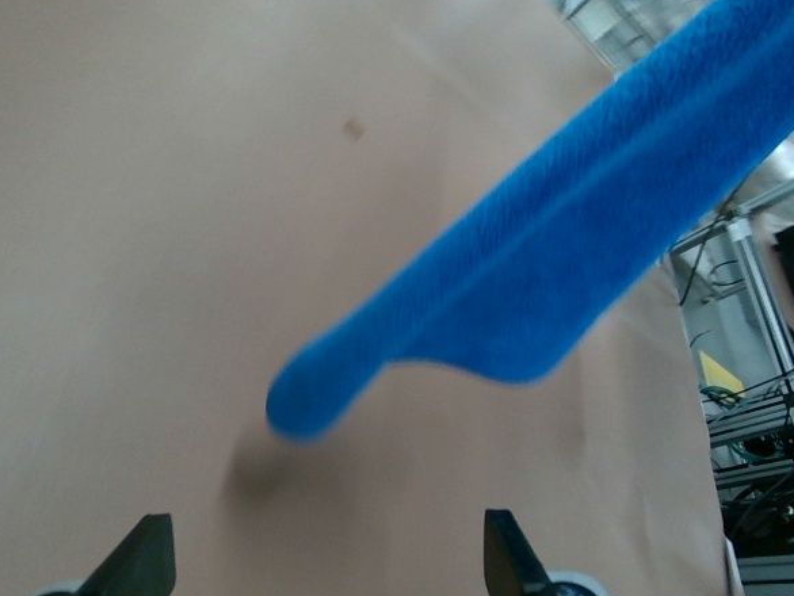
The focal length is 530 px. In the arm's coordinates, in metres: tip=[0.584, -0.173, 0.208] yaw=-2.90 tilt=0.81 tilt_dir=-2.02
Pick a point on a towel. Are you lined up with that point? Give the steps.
Towel: pixel (564, 263)
Spot straight below the gripper: (156, 568)
Gap right in the image ≈ 0.120 m
Gap up in the image ≈ 0.130 m
Image right, in the arm's axes = (cos(yaw), sin(yaw)) = (cos(-2.90), sin(-2.90)) = (-0.971, -0.239)
Image up, in the arm's axes = (-sin(yaw), cos(yaw)) = (0.239, -0.971)
Move = gap right × image right + gap up × image up = 0.120 × (-0.971, -0.239) + 0.130 × (0.239, -0.971) = (-0.085, -0.155) m
New position = tip + move = (0.584, -0.173) + (-0.085, -0.155) = (0.499, -0.328) m
Length of the move = √((-0.085)² + (-0.155)²) = 0.177 m
Lined up (within 0.02 m)? 0.177 ≥ 0.02, so no
